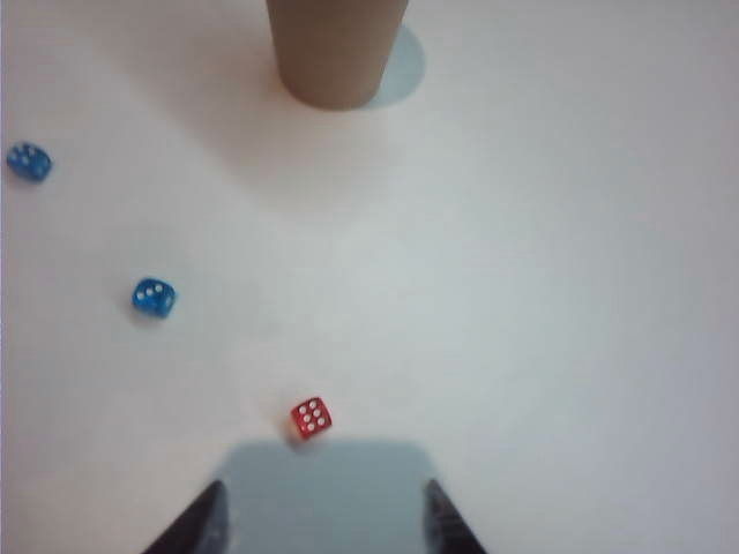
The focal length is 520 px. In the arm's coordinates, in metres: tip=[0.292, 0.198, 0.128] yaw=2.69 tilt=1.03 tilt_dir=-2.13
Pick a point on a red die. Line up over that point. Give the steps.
Red die: pixel (308, 418)
Where the gripper would land: (301, 510)
Offset right in the picture: about -0.001 m
Offset up in the picture: about 0.029 m
Picture right, in the arm's axes = (cos(yaw), sin(yaw)) = (cos(2.69), sin(2.69)) = (-0.900, 0.436)
Picture up, in the arm's axes = (-sin(yaw), cos(yaw)) = (-0.436, -0.900)
Move = offset right * picture right + offset up * picture up = -0.001 * (-0.900, 0.436) + 0.029 * (-0.436, -0.900) = (-0.012, -0.027) m
Goal = tip + move = (0.292, 0.198) + (-0.012, -0.027) = (0.280, 0.171) m
Distance to move = sqrt((-0.012)^2 + (-0.027)^2) = 0.030 m
Lined up before the move (within 0.02 m)? 0.030 >= 0.02, so no
